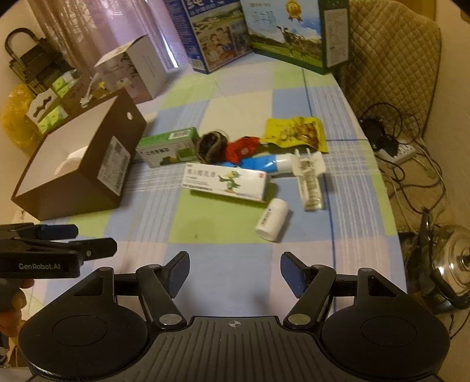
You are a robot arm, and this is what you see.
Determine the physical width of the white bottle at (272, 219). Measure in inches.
1.1
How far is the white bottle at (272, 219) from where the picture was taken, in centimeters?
24.5
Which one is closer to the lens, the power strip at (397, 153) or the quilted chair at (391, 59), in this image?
quilted chair
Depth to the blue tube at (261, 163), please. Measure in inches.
11.9
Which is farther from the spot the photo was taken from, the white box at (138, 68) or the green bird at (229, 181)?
white box
